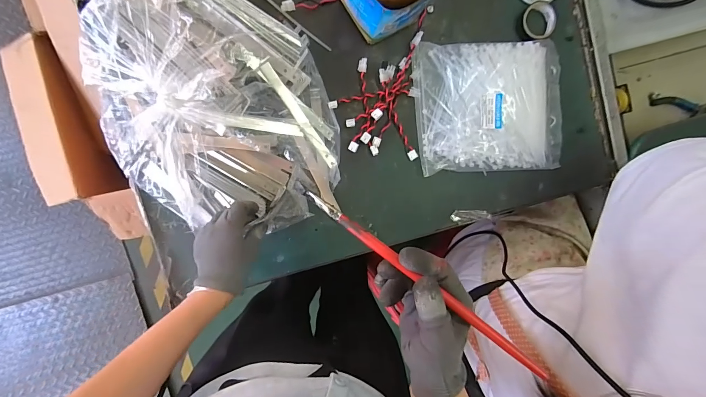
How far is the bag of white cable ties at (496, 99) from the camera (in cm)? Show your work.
Edge pixels: (414, 107), (561, 107)
Real size ~ 23.6 cm
Apparent size = 561 - 414 = 147 px
Focal length ~ 330 px
Depth = focal length * real size / apparent size = 330 * 23.6 / 147 = 53.0 cm
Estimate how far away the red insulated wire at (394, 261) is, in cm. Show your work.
Edge pixels: (307, 192), (547, 376)
Real size ~ 26.2 cm
Apparent size = sqrt((547 - 307)**2 + (376 - 192)**2) = 302 px
Depth = focal length * real size / apparent size = 330 * 26.2 / 302 = 28.6 cm
